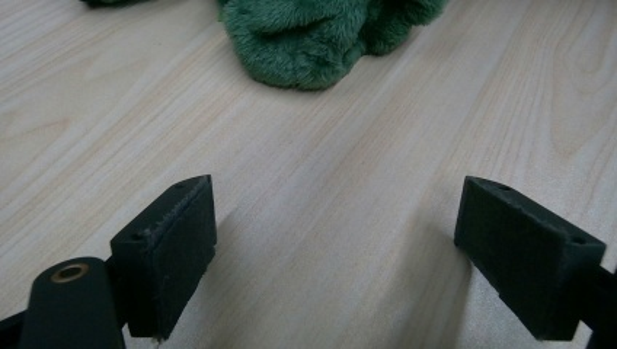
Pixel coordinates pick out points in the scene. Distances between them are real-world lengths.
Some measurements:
Calculate the distance from pixel (539, 162) to pixel (306, 118). Roughly is fine.
Answer:
Approx. 9 cm
What's the distance from my viewpoint to the plush seen at (306, 37)? Roughly is fine.
Answer:
Approx. 12 cm
Relative to pixel (448, 330), how far back does pixel (349, 58) sit? Roughly is fine.
Answer:
Approx. 5 cm
What's the camera's distance to pixel (331, 147)? Roughly is fine.
Answer:
Approx. 12 cm
Give me the range from the camera to pixel (29, 73). Roughly is fine.
Answer:
Approx. 14 cm
